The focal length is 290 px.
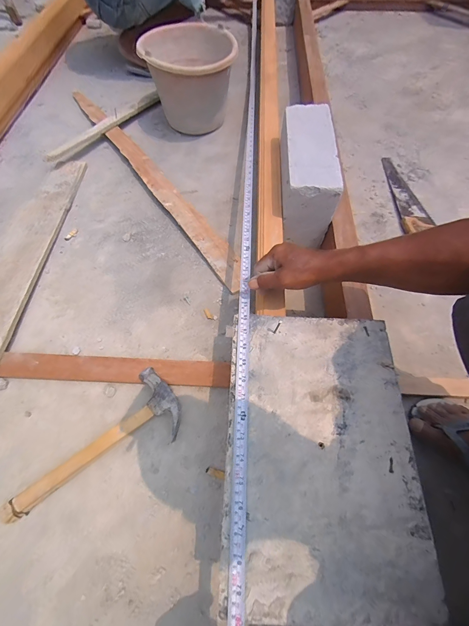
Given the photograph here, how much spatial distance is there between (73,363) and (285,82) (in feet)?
4.075

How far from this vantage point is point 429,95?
1.054m

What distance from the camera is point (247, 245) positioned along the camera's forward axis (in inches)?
21.56

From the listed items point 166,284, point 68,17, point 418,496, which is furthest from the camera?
point 68,17

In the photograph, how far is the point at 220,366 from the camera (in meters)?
0.546

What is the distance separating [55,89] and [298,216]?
1.090 metres

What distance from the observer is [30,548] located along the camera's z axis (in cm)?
43.6

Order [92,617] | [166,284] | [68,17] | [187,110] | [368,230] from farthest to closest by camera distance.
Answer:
[68,17], [187,110], [368,230], [166,284], [92,617]

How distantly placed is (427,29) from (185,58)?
3.891 ft

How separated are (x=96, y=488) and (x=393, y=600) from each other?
42.8 cm

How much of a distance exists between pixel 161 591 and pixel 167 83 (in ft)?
3.844

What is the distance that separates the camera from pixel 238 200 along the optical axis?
790 mm

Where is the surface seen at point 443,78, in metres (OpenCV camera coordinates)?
(0.790, -0.889, 1.084)

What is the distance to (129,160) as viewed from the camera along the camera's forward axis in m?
0.831

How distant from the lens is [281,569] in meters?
0.316

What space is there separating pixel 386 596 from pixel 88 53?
5.997ft

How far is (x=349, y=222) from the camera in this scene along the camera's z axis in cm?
57.5

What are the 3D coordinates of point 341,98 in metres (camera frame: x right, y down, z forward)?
(0.391, -0.782, 1.042)

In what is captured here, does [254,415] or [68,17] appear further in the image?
[68,17]

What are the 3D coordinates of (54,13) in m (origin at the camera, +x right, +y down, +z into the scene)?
(-0.787, -1.306, 1.249)

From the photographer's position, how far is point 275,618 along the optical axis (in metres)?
0.298

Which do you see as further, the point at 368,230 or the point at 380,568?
the point at 368,230

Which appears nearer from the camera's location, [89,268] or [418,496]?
[418,496]
